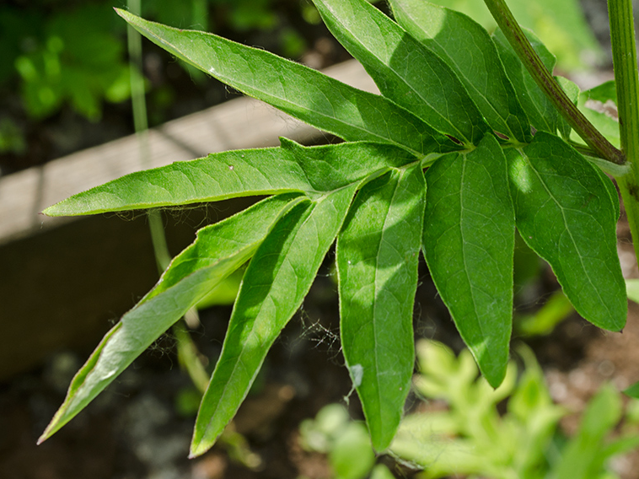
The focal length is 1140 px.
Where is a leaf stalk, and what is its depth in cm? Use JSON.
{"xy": [517, 33], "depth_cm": 23.3}
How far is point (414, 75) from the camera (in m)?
0.255
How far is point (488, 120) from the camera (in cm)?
25.9
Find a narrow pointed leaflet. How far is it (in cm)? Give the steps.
Location: (238, 177)
Opposite edges: (46, 211), (410, 153)
Size in the image = √((410 − 46)² + (211 − 153)²) = 369 px
Physical size ≈ 7.8 cm
Distance from the camera = focal length × physical size ÷ size in the image = 1140 × 7.8 ÷ 369 = 24.1 cm
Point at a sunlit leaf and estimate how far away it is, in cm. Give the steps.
Location: (267, 305)
Opposite edges: (192, 454), (350, 185)
Size in the image = √((350 − 192)² + (454 − 185)²) = 312 px
Physical size ≈ 6.5 cm
Distance from the camera = focal length × physical size ÷ size in the image = 1140 × 6.5 ÷ 312 = 23.8 cm
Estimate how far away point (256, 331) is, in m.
0.237
